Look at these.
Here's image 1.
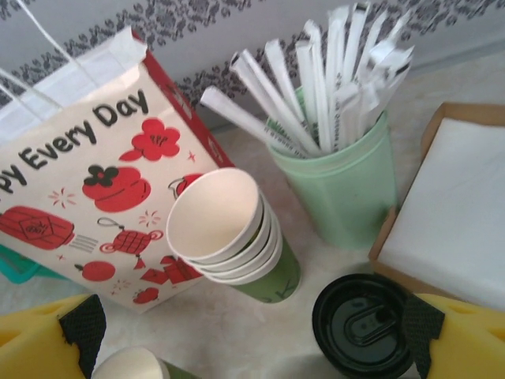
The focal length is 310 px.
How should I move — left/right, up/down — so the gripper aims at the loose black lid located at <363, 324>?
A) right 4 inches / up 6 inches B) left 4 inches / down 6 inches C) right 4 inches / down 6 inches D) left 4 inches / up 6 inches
C) right 4 inches / down 6 inches
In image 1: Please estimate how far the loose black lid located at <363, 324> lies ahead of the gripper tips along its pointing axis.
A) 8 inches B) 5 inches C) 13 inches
B) 5 inches
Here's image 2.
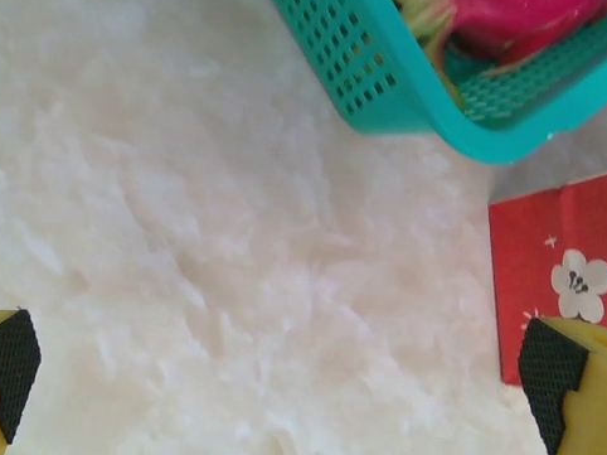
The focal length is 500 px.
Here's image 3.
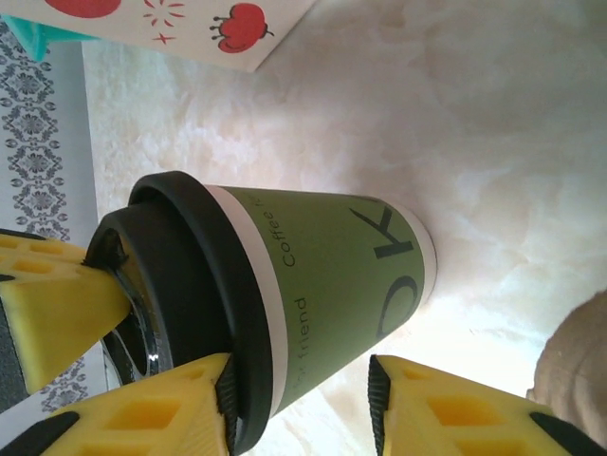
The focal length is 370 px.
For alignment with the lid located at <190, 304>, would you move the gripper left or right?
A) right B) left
B) left
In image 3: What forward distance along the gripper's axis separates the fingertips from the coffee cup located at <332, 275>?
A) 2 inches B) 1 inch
B) 1 inch
